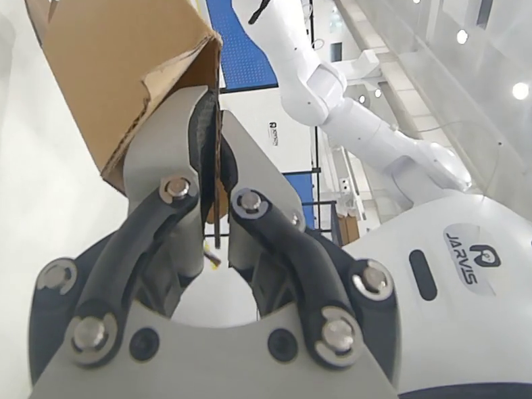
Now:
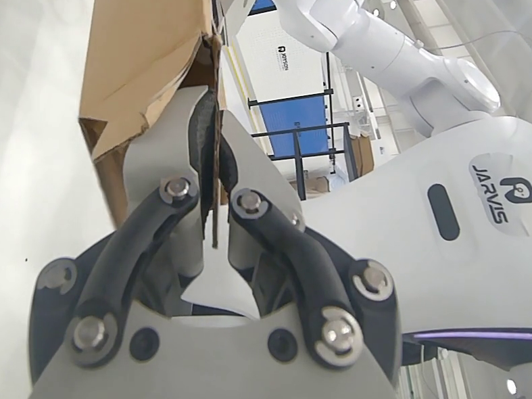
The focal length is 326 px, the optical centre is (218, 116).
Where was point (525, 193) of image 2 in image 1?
[491, 258]
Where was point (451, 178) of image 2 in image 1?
[428, 244]
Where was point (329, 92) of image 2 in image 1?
[317, 170]
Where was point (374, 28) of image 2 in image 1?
[356, 111]
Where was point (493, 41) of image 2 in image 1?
[473, 133]
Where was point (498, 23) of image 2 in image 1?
[477, 116]
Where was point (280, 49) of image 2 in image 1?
[272, 124]
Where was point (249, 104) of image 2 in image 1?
hidden
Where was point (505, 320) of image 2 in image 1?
[480, 376]
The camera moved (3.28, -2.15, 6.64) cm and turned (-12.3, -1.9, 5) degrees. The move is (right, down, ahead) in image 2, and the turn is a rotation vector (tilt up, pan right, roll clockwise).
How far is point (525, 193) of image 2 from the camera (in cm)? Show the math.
Match in image 1: (491, 258)
Lens distortion: too large to triangulate
Depth by eye ~ 33.3 cm
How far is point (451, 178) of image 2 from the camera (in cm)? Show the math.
Match in image 1: (428, 244)
Lens distortion: too large to triangulate
Depth by eye ~ 38.6 cm
